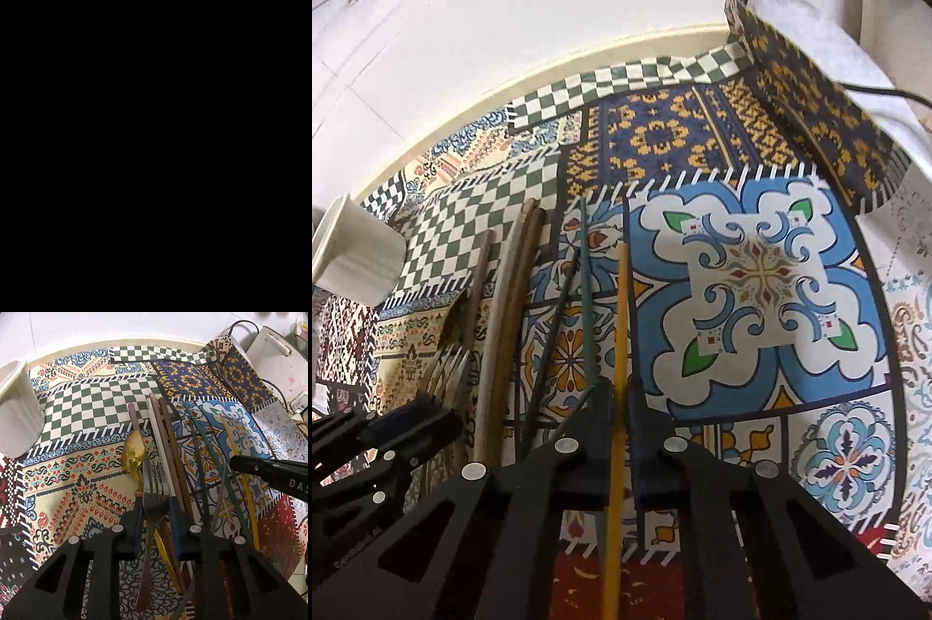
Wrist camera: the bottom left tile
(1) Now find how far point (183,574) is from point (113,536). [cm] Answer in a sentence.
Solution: Measured point to point, point (113,536) and point (183,574) are 9.8 centimetres apart.
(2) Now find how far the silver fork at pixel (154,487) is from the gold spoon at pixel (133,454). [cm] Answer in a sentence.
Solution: Measured point to point, the gold spoon at pixel (133,454) and the silver fork at pixel (154,487) are 3.9 centimetres apart.
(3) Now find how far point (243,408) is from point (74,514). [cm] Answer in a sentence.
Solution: Measured point to point, point (74,514) and point (243,408) are 33.0 centimetres apart.
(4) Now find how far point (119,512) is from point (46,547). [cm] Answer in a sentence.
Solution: Measured point to point, point (46,547) and point (119,512) are 8.9 centimetres apart.
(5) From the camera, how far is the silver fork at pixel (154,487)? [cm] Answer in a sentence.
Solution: The camera is separated from the silver fork at pixel (154,487) by 12.6 centimetres.
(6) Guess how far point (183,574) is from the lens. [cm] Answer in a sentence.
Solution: Looking through the camera, point (183,574) is about 11.4 centimetres away.
